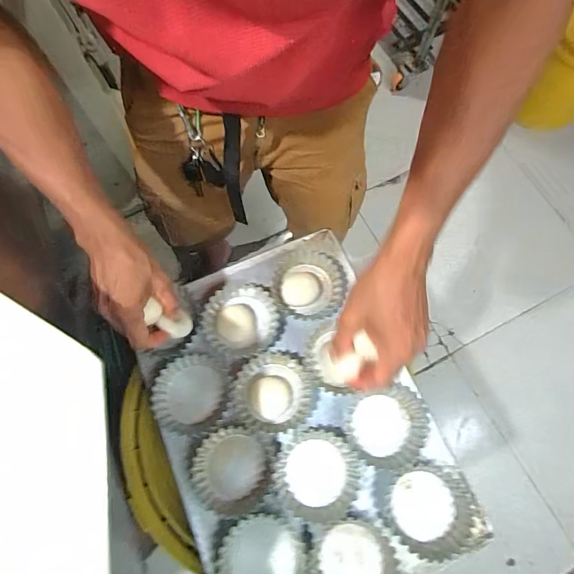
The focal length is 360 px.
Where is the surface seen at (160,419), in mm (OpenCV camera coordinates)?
(-162, 169, 463)

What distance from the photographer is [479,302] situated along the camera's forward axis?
3.907 feet

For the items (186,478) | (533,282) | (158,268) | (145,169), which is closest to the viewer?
(158,268)

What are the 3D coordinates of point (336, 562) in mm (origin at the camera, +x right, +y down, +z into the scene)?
(60, 331, 434)

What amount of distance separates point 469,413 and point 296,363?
824 mm

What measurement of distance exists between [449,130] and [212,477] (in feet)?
1.505

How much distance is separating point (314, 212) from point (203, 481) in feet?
1.536

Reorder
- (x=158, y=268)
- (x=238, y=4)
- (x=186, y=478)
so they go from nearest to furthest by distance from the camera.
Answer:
(x=238, y=4) → (x=158, y=268) → (x=186, y=478)

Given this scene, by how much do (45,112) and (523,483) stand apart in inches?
51.57

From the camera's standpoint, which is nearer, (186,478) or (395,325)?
(395,325)

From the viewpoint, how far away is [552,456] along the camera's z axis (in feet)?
4.148

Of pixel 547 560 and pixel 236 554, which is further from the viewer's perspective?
pixel 547 560

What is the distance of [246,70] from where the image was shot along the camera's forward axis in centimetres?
31.3

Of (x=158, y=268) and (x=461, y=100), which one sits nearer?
(x=461, y=100)

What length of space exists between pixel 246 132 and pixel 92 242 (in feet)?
0.842

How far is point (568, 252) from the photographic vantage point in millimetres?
1159

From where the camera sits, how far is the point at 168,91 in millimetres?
448

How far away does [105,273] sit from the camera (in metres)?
0.379

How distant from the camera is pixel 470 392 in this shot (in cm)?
105.7

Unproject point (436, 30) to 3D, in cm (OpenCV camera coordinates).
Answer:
(47.5, -81.6, 115.0)

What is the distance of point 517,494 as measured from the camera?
99.9 centimetres

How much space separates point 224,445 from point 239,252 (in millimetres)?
783

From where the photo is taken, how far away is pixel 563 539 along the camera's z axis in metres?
0.960
